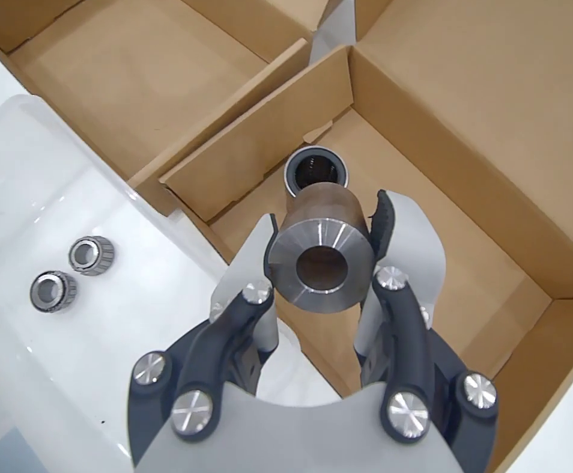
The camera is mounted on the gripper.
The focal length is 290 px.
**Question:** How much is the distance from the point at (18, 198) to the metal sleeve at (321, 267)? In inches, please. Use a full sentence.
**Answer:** The metal sleeve at (321, 267) lies at a distance from the point at (18, 198) of about 12.7 inches.

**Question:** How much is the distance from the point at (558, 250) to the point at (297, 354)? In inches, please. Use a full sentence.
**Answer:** The point at (297, 354) lies at a distance from the point at (558, 250) of about 9.3 inches.

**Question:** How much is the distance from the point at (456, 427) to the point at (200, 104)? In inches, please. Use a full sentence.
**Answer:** The point at (200, 104) lies at a distance from the point at (456, 427) of about 13.2 inches.

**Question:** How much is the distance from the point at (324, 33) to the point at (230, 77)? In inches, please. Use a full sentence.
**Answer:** The point at (230, 77) lies at a distance from the point at (324, 33) of about 4.8 inches.

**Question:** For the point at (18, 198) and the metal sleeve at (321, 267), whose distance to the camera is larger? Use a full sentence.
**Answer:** Comparing the metal sleeve at (321, 267) and the point at (18, 198), the more distant object is the point at (18, 198).

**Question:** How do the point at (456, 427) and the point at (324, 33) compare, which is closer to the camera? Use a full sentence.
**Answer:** Of the two, the point at (456, 427) and the point at (324, 33), the one nearest the camera is the point at (456, 427).

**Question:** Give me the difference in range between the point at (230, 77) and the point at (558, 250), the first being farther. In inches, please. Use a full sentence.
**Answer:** Measured from the camera, the point at (230, 77) sits behind the point at (558, 250) by 4.2 inches.

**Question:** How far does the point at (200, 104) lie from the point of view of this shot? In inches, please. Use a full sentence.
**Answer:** In this image, the depth of the point at (200, 104) is roughly 12.1 inches.

